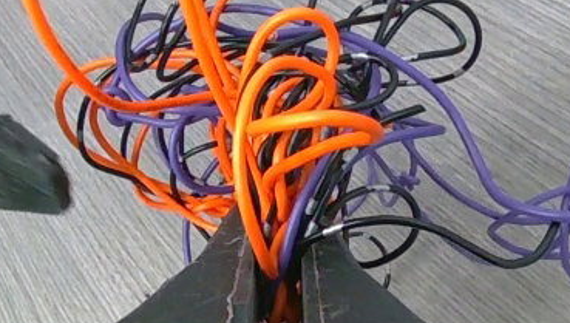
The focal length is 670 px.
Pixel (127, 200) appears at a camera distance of 0.322 m.
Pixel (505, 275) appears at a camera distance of 0.231 m.
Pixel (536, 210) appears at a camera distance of 0.209 m.
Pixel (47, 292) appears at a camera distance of 0.319 m.
